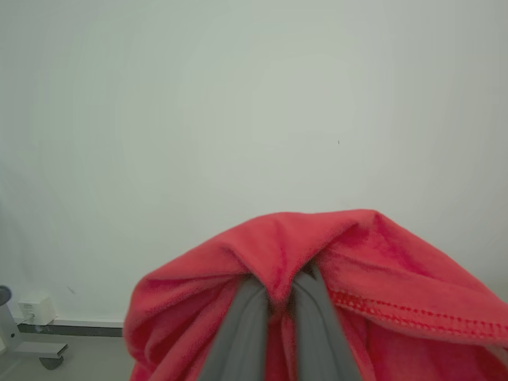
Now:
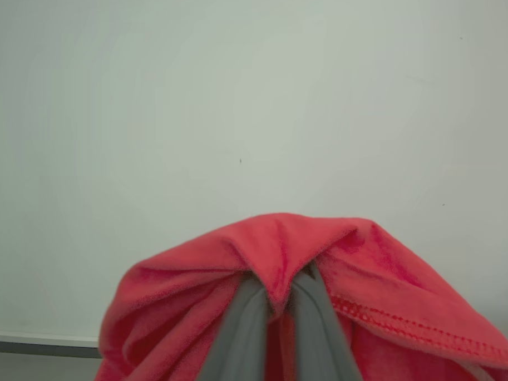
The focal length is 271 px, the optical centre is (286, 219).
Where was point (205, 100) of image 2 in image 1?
[290, 86]
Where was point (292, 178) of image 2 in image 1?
[383, 141]
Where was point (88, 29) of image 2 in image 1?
[186, 50]
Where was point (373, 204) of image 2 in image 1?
[476, 152]
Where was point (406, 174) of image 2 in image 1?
out of view
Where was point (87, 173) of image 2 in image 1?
[203, 174]
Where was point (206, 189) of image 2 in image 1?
[302, 169]
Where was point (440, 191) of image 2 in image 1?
out of view
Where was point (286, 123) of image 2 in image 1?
[370, 88]
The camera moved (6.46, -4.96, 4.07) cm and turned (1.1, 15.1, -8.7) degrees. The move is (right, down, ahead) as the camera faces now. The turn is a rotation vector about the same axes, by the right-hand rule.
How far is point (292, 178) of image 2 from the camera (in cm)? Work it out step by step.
Match in image 1: (383, 141)
Lens distortion: small
Corrected for the turn = (383, 141) rotated by (-1.1, -15.1, 8.7) degrees = (317, 160)
Disparity in x = 317 − 292 = 25 px
Pixels from centre = 317 − 286 = 31 px
Depth = (focal length × move right − pixels from centre × move ahead) ÷ disparity = (271 × 6.46 − 31 × 4.07) ÷ 25 = (1750.66 − 126.17) ÷ 25 = 1624.49 ÷ 25 = 65.0 cm
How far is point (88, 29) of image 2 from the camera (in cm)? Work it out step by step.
Match in image 1: (186, 50)
Lens distortion: too large to triangulate
Estimated depth ≈ 51.1 cm
